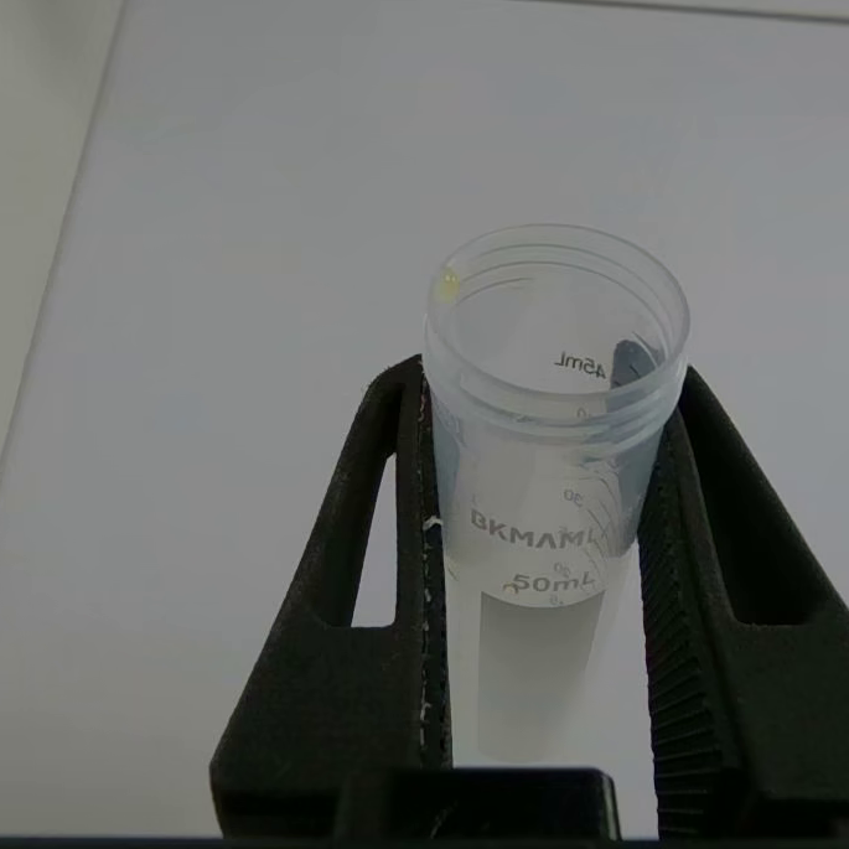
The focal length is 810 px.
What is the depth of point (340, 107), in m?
0.369
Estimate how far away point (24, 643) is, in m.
0.316
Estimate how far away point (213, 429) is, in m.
0.333
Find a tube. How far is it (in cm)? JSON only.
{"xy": [554, 329], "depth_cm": 16.1}
